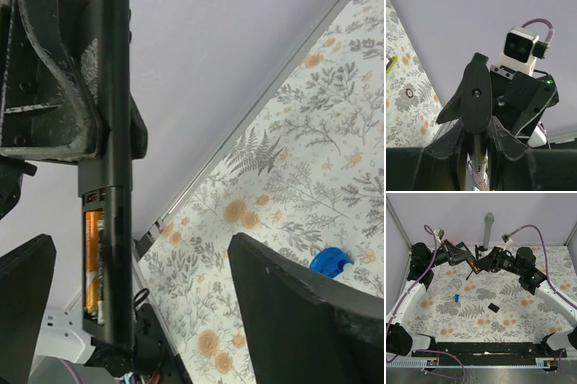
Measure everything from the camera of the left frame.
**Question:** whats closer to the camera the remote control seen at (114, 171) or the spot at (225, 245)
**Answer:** remote control seen at (114, 171)

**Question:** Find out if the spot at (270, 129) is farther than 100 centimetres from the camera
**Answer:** Nope

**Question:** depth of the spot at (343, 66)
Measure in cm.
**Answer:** 61.6

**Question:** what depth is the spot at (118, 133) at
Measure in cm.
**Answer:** 14.1

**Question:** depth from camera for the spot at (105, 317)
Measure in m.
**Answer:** 0.135

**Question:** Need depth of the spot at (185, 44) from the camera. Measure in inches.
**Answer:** 27.1

